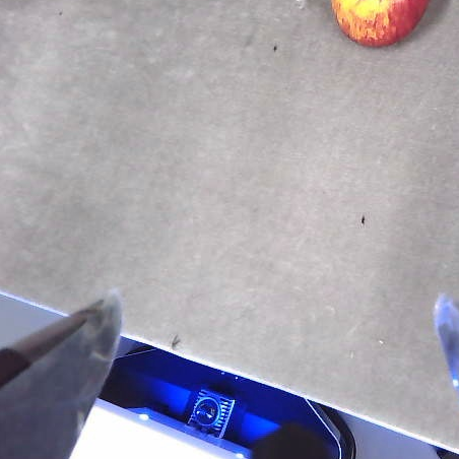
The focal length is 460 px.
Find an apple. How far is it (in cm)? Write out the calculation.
Position in the image: (379, 9)
Endpoints: (334, 11), (423, 11)
Size in pixels = 423 - 334 = 89 px
Actual size ≈ 6.3 cm
Depth = focal length × actual size / size in pixels = 460 × 6.3 / 89 = 32.6 cm
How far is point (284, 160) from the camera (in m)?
0.355
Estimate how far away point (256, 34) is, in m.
0.390
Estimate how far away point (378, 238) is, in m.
0.327
